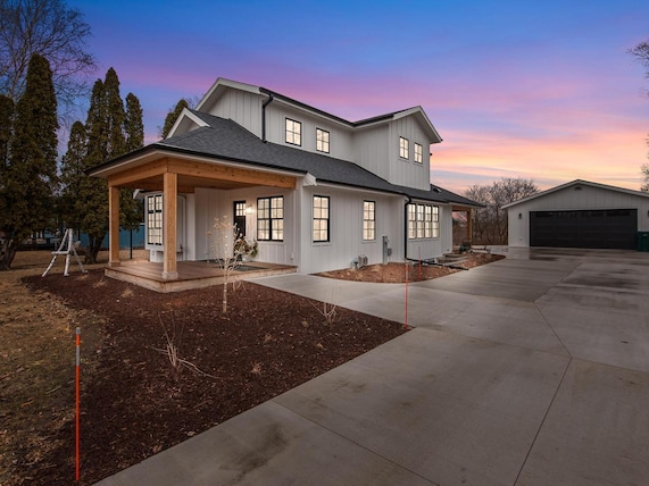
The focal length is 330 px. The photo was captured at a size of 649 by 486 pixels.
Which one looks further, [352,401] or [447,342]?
[447,342]

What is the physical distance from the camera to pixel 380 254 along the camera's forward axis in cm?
1413

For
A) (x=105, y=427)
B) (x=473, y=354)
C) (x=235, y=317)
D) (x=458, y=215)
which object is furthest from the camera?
(x=458, y=215)

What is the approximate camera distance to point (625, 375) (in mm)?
3823

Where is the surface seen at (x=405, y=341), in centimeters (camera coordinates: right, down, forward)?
(122, 148, 498)

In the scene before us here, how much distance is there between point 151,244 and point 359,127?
35.5 feet

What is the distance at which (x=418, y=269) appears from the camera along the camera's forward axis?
504 inches

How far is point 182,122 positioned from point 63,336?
10.8 meters

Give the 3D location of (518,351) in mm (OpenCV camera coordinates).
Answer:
(2676, 1488, 4534)

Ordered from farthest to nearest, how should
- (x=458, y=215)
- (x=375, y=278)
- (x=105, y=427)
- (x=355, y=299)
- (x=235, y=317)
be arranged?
(x=458, y=215) → (x=375, y=278) → (x=355, y=299) → (x=235, y=317) → (x=105, y=427)

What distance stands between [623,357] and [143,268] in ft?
37.5

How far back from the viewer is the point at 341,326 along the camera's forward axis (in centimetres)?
564

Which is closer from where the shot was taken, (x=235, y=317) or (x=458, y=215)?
(x=235, y=317)

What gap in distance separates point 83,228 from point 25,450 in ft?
49.3

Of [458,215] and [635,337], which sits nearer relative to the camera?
[635,337]

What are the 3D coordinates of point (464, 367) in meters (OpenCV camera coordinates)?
(1.71, 1.52, 4.03)

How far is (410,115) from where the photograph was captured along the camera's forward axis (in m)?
16.4

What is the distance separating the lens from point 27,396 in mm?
3417

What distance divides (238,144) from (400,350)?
8420 millimetres

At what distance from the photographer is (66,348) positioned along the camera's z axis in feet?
15.8

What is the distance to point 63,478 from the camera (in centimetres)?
220

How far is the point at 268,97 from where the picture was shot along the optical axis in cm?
1231

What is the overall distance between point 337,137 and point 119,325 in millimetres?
12829
